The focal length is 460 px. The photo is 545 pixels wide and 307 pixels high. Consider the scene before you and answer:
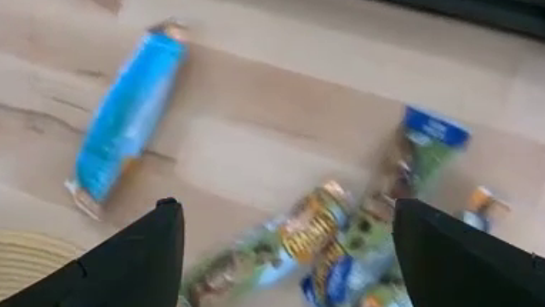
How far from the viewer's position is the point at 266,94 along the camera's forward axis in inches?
11.25

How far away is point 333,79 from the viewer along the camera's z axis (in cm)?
27.7

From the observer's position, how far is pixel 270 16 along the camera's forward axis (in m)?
0.28

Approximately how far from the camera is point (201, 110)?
294 millimetres

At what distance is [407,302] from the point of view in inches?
9.98

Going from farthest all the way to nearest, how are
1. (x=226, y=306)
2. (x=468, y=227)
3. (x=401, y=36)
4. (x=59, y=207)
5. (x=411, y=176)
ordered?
1. (x=59, y=207)
2. (x=226, y=306)
3. (x=401, y=36)
4. (x=411, y=176)
5. (x=468, y=227)

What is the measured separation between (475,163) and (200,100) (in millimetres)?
167

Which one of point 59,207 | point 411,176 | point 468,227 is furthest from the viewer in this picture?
point 59,207

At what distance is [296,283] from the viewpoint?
0.28 metres

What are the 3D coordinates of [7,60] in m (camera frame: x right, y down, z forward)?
(-0.187, -0.066, 0.319)

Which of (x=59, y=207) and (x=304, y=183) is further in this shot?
(x=59, y=207)

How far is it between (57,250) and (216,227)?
11.5 centimetres

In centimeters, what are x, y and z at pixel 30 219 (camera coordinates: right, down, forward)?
(-16.9, 4.6, 31.8)

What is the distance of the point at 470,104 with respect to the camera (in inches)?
10.37

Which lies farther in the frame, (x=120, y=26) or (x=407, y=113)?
(x=120, y=26)

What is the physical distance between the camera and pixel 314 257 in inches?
10.95

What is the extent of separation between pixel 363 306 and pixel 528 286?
7.93 inches

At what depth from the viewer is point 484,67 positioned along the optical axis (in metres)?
0.26

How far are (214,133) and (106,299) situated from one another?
23.4 centimetres

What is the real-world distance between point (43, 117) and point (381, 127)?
0.742 feet

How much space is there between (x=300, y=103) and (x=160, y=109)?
0.09 meters

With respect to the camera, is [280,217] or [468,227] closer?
[468,227]

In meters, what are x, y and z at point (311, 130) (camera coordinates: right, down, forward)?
(0.023, -0.014, 0.281)
